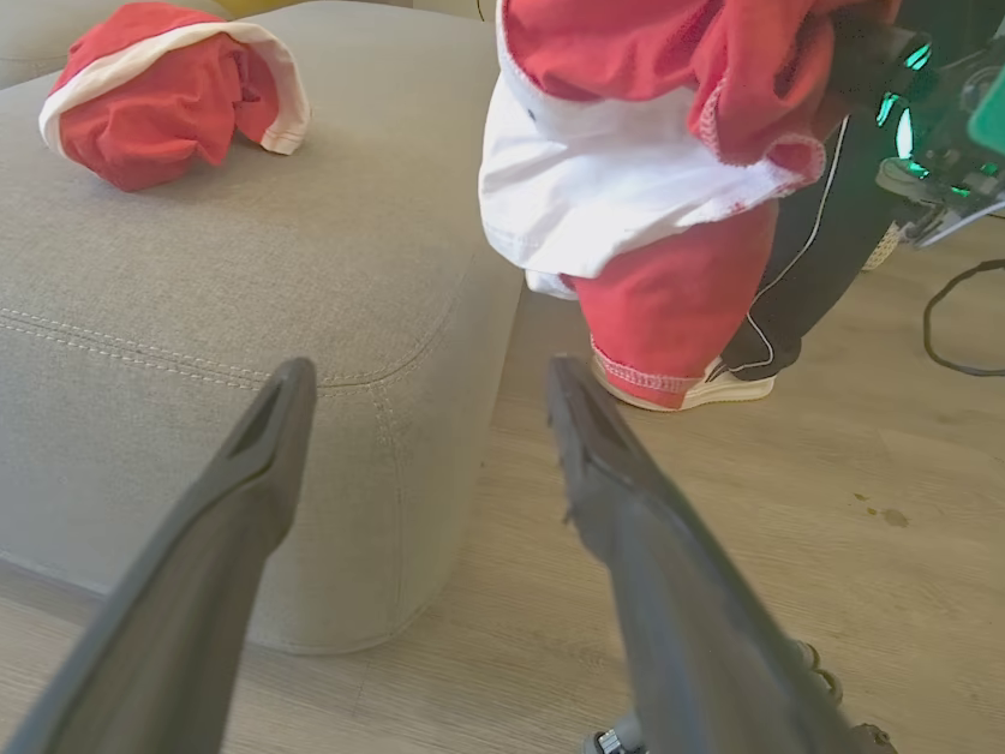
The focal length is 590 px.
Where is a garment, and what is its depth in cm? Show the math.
Position in the image: (177, 77)
Opposite edges: (40, 119), (292, 58)
Apparent size = √((292 − 40)² + (119 − 58)²) = 259 px
Actual size ≈ 16.7 cm
Distance from the camera = focal length × actual size / apparent size = 590 × 16.7 / 259 = 38.0 cm
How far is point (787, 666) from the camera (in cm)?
5.5
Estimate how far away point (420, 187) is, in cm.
46.3
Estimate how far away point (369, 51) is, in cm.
76.8
